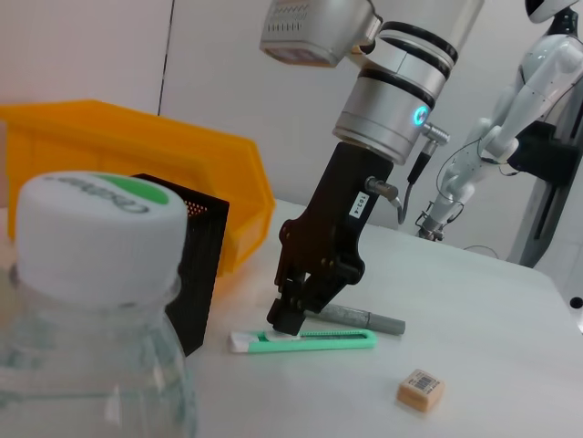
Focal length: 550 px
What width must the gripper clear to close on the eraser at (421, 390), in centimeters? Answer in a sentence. Edge to edge, the eraser at (421, 390) spans 3.0 centimeters.
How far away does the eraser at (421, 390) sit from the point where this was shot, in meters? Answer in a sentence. The camera is separated from the eraser at (421, 390) by 0.379 meters.
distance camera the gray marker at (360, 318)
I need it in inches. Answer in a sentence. The depth of the gray marker at (360, 318) is 18.7 inches.
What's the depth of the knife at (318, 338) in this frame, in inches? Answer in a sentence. The distance between the lens and the knife at (318, 338) is 16.9 inches.
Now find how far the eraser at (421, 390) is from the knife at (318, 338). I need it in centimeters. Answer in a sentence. A straight line from the knife at (318, 338) to the eraser at (421, 390) would be 8.6 centimeters long.
